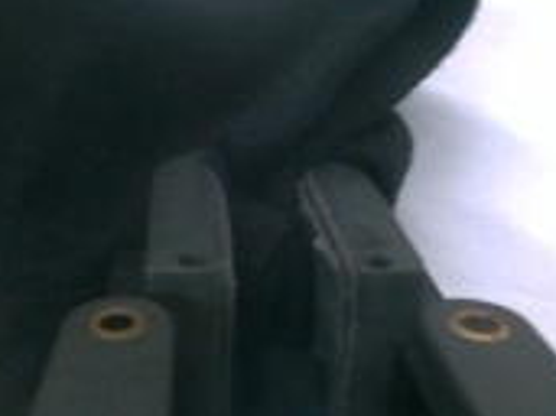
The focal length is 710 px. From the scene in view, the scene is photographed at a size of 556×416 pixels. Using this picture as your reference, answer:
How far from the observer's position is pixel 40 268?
0.11 meters

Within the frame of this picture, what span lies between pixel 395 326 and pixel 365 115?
0.111 ft

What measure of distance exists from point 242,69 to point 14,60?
43 mm

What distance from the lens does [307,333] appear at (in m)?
0.09

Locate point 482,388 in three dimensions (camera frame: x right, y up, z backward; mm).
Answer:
(17, -15, -64)

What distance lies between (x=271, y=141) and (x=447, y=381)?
4.2 centimetres

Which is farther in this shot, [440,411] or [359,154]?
[359,154]

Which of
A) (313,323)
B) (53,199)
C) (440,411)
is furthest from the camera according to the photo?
(53,199)

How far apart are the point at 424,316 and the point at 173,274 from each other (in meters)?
0.03

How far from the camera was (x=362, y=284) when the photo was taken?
0.246 ft

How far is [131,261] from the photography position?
0.09 m

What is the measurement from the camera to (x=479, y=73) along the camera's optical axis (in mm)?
134

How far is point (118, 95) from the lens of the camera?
112mm

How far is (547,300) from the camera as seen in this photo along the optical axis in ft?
0.37

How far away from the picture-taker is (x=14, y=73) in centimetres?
11.7

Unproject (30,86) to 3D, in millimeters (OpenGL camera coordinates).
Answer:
(-42, 21, -116)

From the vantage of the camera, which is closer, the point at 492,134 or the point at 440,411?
the point at 440,411

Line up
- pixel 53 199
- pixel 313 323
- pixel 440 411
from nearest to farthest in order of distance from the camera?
pixel 440 411 → pixel 313 323 → pixel 53 199

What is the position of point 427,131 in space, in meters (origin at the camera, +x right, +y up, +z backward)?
(0.025, 0.013, -0.122)

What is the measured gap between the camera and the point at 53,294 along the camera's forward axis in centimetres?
10.3

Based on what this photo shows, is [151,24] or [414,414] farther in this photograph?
[151,24]
